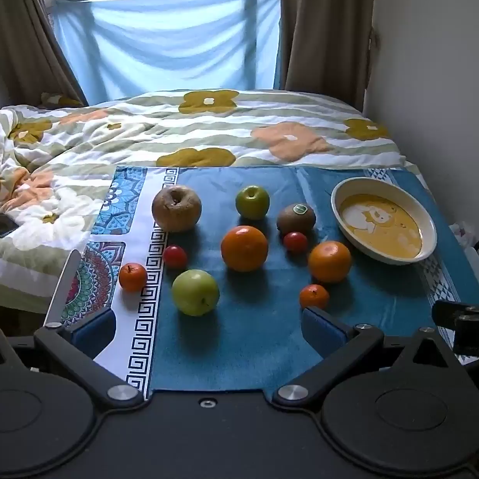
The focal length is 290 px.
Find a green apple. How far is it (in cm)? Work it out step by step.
Position in the image: (194, 287)
Endpoints: (184, 271), (205, 313)
Size in the image = √((205 - 184)² + (313 - 271)²) = 47 px
Actual size ≈ 5.4 cm
Distance = focal length × actual size / size in the image = 290 × 5.4 / 47 = 33.3 cm
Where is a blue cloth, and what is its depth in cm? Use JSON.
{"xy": [130, 46], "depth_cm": 135.1}
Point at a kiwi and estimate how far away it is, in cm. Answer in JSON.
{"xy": [295, 217], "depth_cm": 41.0}
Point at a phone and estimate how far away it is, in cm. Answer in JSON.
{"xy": [0, 222], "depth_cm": 76.8}
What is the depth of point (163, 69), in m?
1.477
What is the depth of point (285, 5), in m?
1.103
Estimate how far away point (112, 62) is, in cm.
141.0
